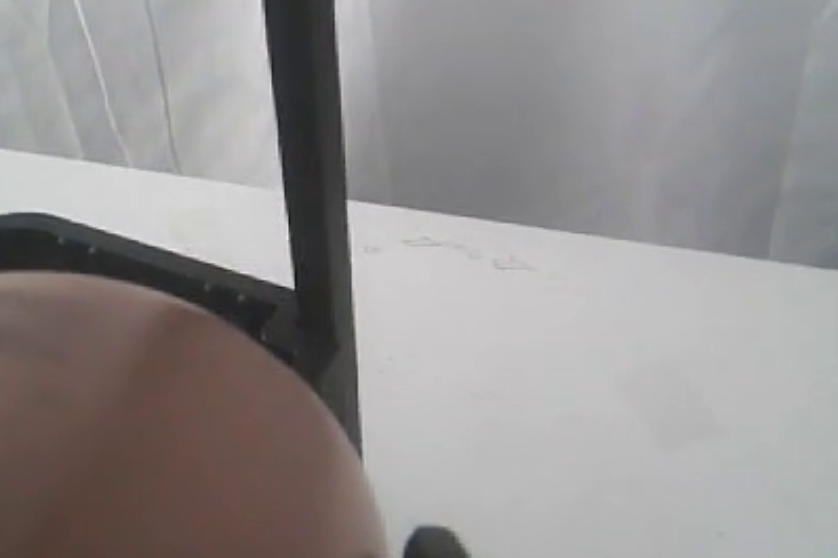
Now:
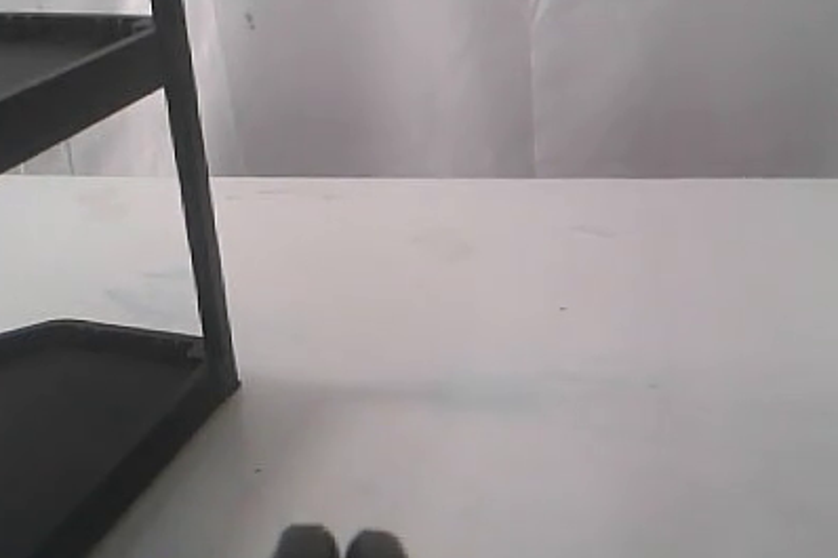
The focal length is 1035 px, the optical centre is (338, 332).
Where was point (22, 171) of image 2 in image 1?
[102, 133]
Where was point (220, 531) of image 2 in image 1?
out of view
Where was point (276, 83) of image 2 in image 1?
[439, 58]
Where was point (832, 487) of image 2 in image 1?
out of view
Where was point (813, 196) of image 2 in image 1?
out of view
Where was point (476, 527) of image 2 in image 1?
out of view
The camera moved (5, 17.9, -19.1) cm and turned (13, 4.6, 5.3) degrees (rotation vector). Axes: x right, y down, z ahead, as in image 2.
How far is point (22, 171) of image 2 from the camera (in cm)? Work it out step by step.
Same point in image 1: (102, 133)
Lens distortion: small
Corrected for the turn = (102, 133) rotated by (-13, -4.6, -5.3) degrees = (10, 395)
Parallax in y = 395 − 171 = 224 px
Pixels from centre = 395 − 332 = 63 px
Depth = (focal length × move down − pixels from centre × move ahead) ÷ parallax = (1035 × 17.9 − 63 × (-19.1)) ÷ 224 = (18526.5 − (-1203.3)) ÷ 224 = 19729.8 ÷ 224 = 88.1 cm
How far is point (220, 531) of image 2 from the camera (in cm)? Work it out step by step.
Same point in image 1: out of view, so can't triangulate
Depth by eye ≈ 42.4 cm
